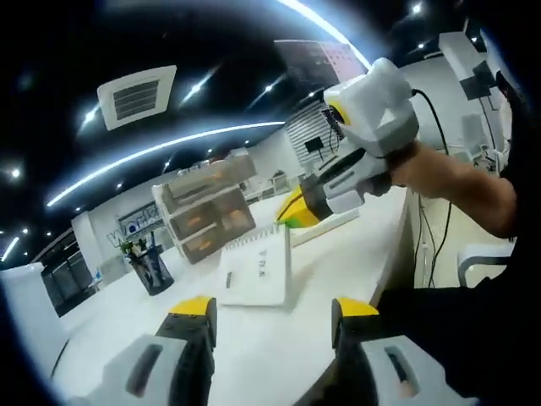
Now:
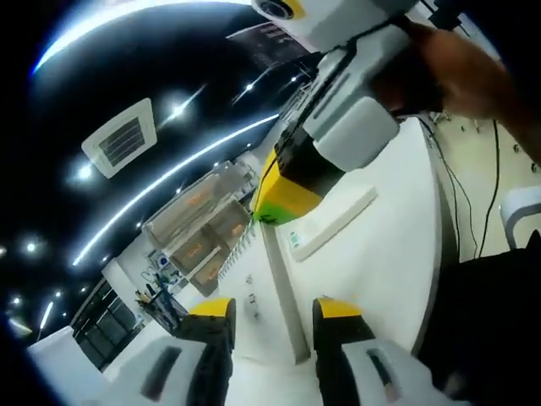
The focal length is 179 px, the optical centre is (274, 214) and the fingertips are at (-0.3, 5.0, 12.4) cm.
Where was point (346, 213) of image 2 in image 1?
[333, 221]
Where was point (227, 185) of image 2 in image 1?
[235, 175]
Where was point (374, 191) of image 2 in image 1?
[357, 212]
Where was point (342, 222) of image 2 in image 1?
[330, 226]
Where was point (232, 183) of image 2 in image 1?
[239, 174]
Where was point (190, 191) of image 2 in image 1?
[202, 169]
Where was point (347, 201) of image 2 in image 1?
[336, 216]
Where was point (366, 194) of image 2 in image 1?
[350, 212]
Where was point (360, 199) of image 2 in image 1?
[346, 214]
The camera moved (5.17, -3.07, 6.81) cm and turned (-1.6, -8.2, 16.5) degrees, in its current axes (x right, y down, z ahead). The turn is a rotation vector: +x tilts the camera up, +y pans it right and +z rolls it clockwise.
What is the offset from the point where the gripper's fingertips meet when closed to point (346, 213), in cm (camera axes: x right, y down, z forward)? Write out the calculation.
In image 1: (333, 221)
Lens distortion: small
Corrected for the turn = (333, 221) rotated by (1.6, 8.2, -16.5) degrees = (362, 194)
Disparity in y = 194 - 213 = -19 px
Pixels from centre = 194 - 214 = -20 px
Depth = (focal length * move down - pixels from centre * move ahead) / disparity = (179 * (-3.07) - (-20) * 6.81) / (-19) = (-549.53 - (-136.2)) / (-19) = -413.33 / (-19) = 21.8 cm
Right of the camera: about 9.3 cm
Down from the camera: about -0.1 cm
Offset = (right, down, depth) - fingertips = (9.3, -0.1, 21.8) - (-0.3, 5.0, 12.4) = (9.6, -5.1, 9.4) cm
Between the fingers? no
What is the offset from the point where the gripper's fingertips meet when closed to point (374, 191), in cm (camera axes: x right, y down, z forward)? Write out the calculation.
In image 1: (357, 212)
Lens distortion: noticeable, but triangulation still works here
Corrected for the turn = (357, 212) rotated by (1.6, 8.2, -16.5) degrees = (385, 177)
Disparity in y = 177 - 191 = -14 px
Pixels from centre = 177 - 214 = -37 px
Depth = (focal length * move down - pixels from centre * move ahead) / disparity = (179 * (-3.07) - (-37) * 6.81) / (-14) = (-549.53 - (-251.97)) / (-14) = -297.56 / (-14) = 21.3 cm
Right of the camera: about 13.6 cm
Down from the camera: about -3.1 cm
Offset = (right, down, depth) - fingertips = (13.6, -3.1, 21.3) - (-0.3, 5.0, 12.4) = (13.9, -8.1, 8.9) cm
Between the fingers? no
